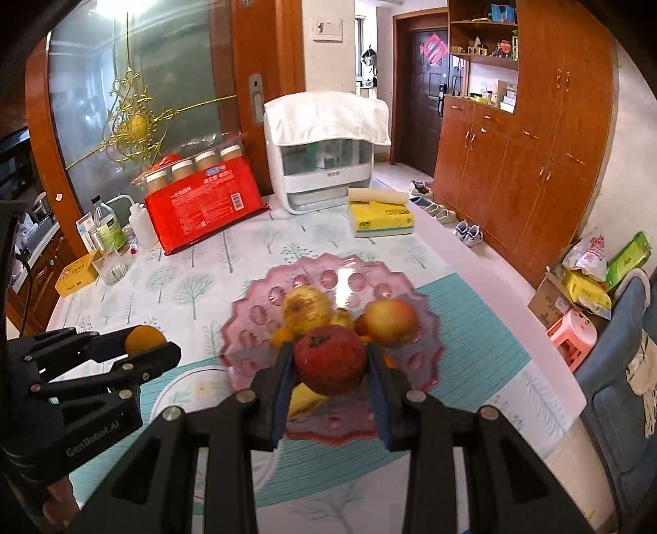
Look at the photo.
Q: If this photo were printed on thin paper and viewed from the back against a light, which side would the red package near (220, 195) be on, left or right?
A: right
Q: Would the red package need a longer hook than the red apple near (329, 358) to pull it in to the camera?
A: yes
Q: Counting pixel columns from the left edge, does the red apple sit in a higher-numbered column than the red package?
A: yes
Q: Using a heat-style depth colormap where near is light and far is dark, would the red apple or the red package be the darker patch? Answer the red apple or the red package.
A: the red package
